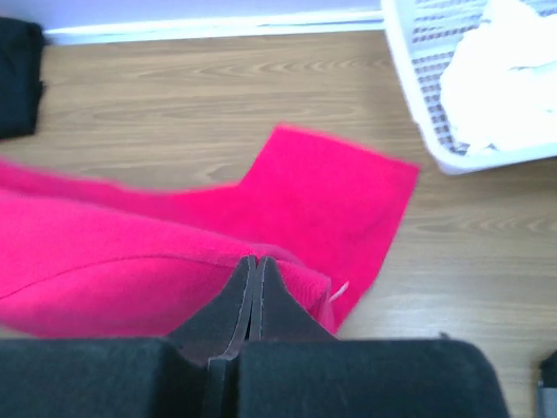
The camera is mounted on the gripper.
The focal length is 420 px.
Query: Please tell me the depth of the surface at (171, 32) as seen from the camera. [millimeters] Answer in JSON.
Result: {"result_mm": 661}
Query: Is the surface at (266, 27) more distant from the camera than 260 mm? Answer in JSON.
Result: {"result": true}
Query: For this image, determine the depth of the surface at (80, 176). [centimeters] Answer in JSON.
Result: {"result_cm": 58.4}
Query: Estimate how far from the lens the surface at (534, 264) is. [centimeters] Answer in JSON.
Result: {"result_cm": 45.7}
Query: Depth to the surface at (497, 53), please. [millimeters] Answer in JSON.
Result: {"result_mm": 512}
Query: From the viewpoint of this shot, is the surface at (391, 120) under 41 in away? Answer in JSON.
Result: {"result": true}
